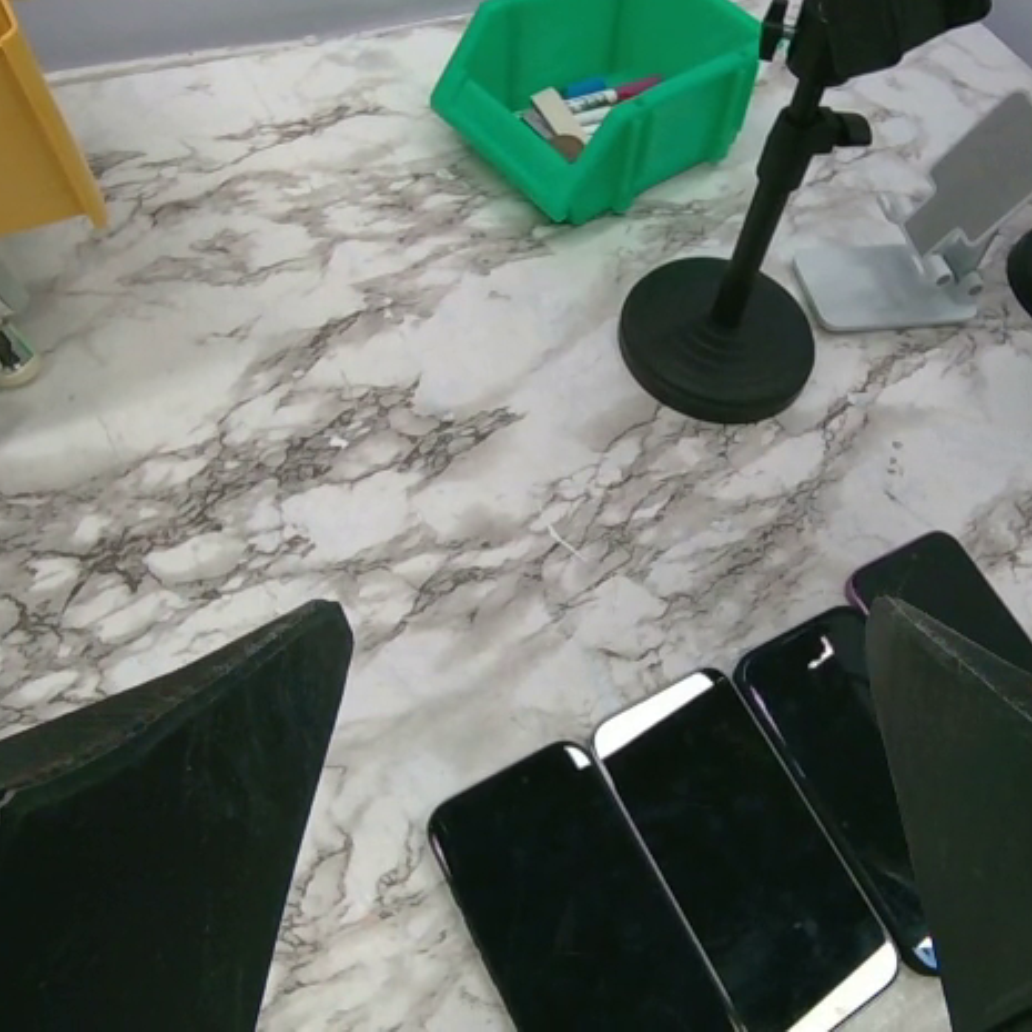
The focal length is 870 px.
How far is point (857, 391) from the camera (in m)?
0.502
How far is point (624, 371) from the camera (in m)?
0.479
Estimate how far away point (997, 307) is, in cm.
56.2
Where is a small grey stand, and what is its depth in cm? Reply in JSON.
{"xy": [884, 278], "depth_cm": 54.6}
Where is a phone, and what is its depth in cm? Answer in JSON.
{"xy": [587, 948], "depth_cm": 32.5}
